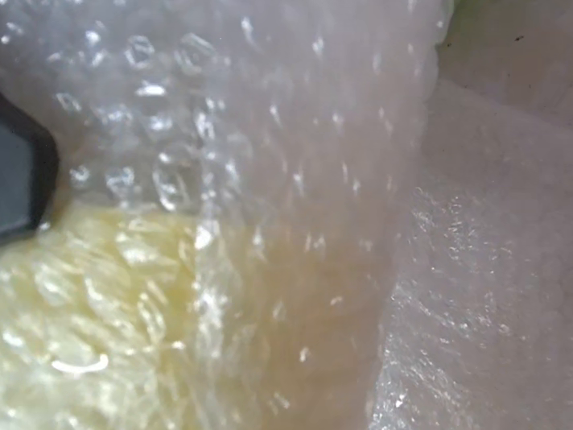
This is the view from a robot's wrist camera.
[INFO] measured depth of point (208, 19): 10 cm
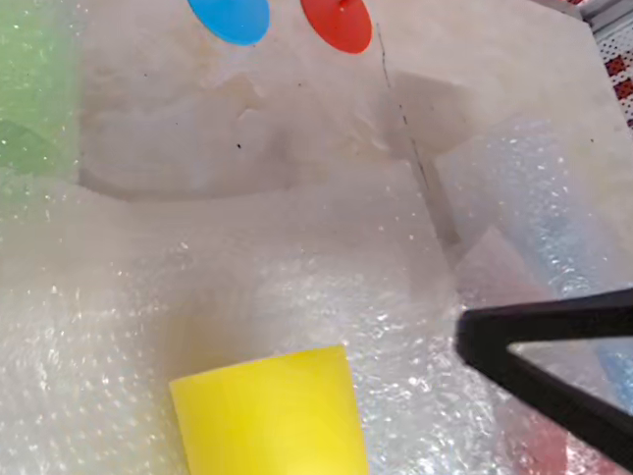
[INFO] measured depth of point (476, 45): 67 cm
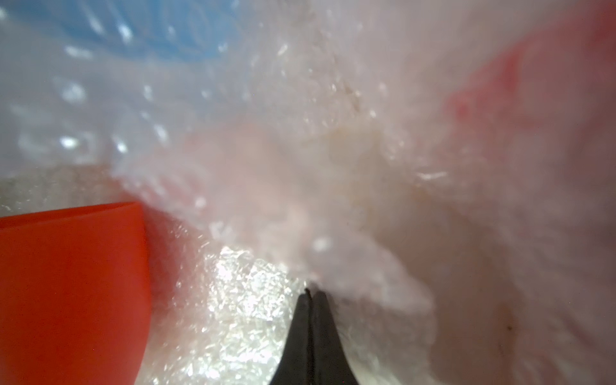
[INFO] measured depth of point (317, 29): 8 cm
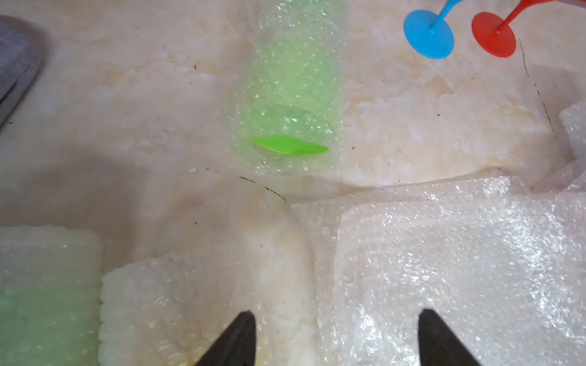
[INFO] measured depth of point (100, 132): 26 cm
